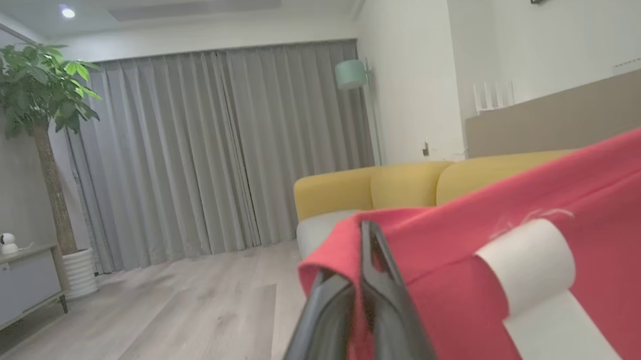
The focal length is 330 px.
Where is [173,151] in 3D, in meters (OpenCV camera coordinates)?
(-1.441, -0.270, 3.451)

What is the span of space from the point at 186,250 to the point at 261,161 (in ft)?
3.834

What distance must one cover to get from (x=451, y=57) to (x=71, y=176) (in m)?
3.479

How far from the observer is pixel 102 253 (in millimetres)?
3368

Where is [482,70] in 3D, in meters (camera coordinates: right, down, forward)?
(0.903, -0.614, 1.784)

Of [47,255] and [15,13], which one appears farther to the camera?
[15,13]

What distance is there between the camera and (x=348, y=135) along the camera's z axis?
364.0 centimetres

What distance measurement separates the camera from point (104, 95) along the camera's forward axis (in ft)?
11.194

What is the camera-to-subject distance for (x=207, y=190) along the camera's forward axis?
3470 millimetres

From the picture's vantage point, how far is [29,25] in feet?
10.242

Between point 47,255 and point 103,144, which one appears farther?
point 103,144

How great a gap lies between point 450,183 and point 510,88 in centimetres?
76.2

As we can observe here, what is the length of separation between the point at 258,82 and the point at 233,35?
504 millimetres

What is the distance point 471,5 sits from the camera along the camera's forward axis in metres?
1.777

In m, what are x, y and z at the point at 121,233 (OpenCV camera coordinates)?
(-1.951, 0.537, 3.395)

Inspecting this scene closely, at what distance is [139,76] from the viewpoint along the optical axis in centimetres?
344.2

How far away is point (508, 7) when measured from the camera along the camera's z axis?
1658 mm

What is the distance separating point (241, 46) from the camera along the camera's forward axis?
3.489 m

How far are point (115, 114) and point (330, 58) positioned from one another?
2.199m

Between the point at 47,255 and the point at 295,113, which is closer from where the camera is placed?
the point at 47,255

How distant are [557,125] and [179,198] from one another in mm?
3265
